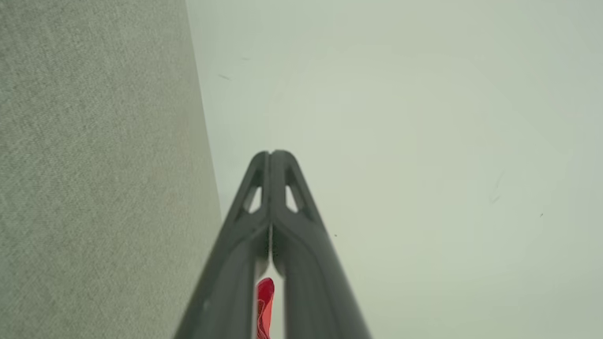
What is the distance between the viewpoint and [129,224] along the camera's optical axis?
10.96 inches

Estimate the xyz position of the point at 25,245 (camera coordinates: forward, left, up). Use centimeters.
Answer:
(17.1, 13.1, -3.7)

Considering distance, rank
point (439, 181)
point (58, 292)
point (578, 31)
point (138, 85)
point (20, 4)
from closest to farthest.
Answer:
point (20, 4) → point (58, 292) → point (138, 85) → point (578, 31) → point (439, 181)

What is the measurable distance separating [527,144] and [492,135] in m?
0.053

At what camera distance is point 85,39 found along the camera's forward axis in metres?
0.210

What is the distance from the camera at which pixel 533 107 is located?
544 mm

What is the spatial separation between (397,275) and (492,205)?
0.656 ft

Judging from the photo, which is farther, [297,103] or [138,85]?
[297,103]

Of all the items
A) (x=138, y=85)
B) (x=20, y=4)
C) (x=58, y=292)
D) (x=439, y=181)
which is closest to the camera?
(x=20, y=4)

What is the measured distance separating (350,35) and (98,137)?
0.377 m

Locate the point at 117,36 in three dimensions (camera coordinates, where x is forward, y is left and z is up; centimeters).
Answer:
(24.9, 12.7, 9.2)

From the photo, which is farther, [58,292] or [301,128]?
[301,128]

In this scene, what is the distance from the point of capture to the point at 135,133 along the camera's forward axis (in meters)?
0.278

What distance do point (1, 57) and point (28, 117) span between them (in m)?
0.030

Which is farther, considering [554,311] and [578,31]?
[554,311]

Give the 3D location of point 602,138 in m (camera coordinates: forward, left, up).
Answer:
(0.560, -0.422, 0.044)

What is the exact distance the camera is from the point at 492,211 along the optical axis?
2.069 ft

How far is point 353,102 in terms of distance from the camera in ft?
1.819

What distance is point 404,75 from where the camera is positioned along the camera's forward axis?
1.747 ft

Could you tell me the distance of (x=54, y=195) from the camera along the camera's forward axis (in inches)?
7.43

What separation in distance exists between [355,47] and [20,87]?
0.429 metres

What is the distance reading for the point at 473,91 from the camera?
538 millimetres

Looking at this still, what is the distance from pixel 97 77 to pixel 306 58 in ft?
1.134
